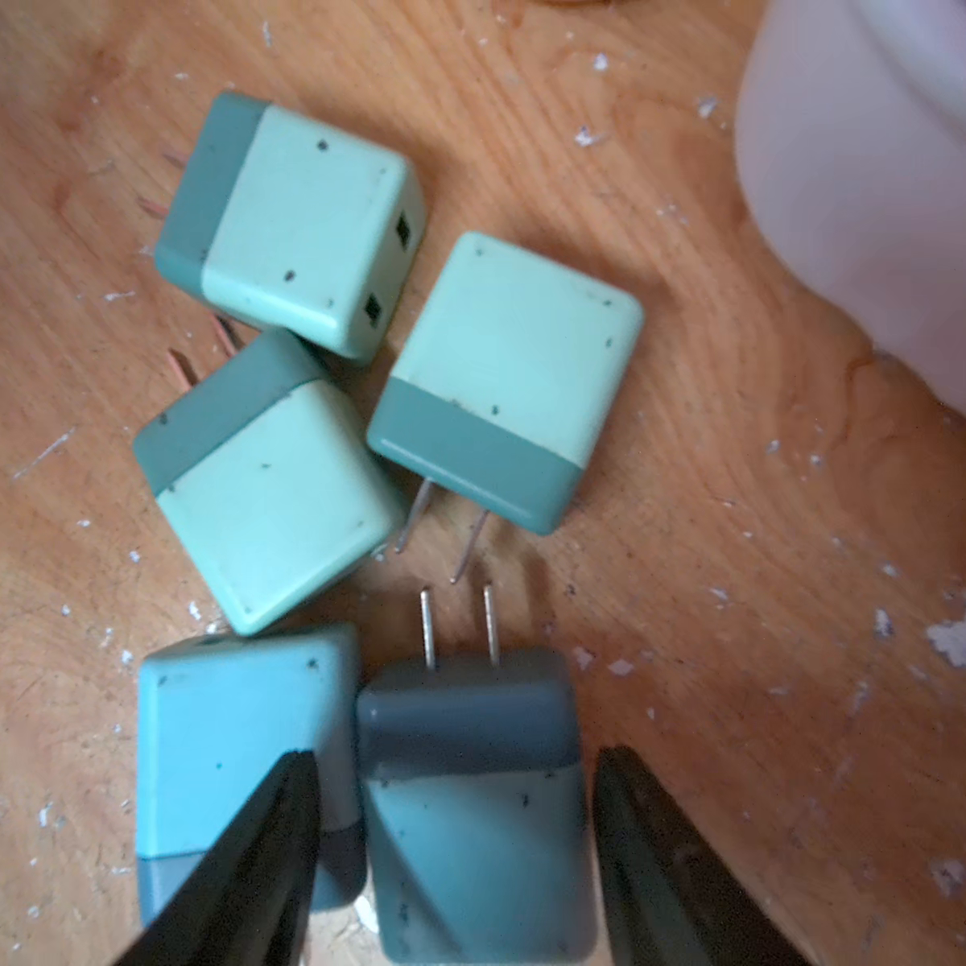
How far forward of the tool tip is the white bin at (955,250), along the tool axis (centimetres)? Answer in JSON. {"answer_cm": 1.9}
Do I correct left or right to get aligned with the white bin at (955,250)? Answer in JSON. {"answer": "right"}
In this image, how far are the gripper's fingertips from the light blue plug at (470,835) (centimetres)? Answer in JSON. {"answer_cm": 0.8}
